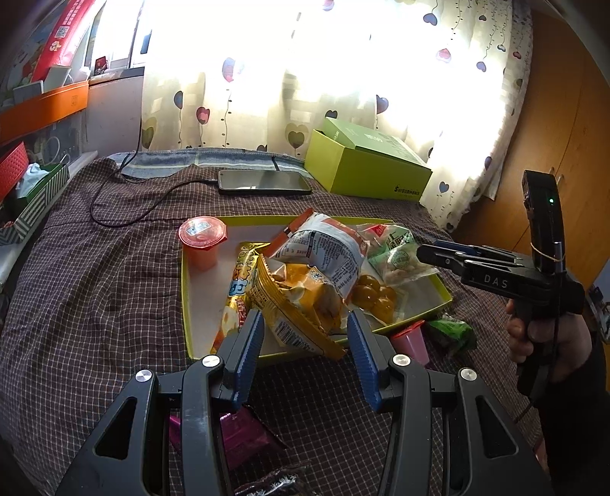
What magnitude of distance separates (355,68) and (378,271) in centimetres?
60.5

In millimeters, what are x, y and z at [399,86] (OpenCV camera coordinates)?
(307, -540, 555)

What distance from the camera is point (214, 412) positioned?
0.179 feet

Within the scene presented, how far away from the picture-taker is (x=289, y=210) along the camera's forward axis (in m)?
0.35

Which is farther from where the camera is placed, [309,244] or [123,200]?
[123,200]

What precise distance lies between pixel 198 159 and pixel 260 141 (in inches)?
6.79

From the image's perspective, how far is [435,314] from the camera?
0.23 meters

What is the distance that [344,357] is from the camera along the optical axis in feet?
0.64

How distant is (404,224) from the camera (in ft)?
1.34

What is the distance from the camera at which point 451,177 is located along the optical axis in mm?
772

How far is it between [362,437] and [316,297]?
12.2 centimetres

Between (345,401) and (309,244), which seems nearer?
(345,401)

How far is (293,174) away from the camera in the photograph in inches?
17.11

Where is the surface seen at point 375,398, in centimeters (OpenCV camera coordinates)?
(2.4, 4.7, 6.6)

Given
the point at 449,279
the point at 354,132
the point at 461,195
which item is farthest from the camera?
the point at 461,195

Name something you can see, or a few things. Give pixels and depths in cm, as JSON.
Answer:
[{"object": "shallow yellow-rimmed tray", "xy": [185, 305], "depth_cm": 15.8}, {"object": "red-lidded jelly cup", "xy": [202, 240], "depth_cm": 19.1}, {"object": "orange-and-white bag", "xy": [324, 248], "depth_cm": 22.2}, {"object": "yellow chip bag", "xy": [301, 297], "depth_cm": 14.9}, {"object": "magenta packet", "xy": [244, 438], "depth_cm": 10.4}, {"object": "pink jelly cup", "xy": [413, 339], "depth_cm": 18.7}]

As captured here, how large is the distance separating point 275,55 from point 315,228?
0.52m

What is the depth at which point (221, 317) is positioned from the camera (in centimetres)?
19.0
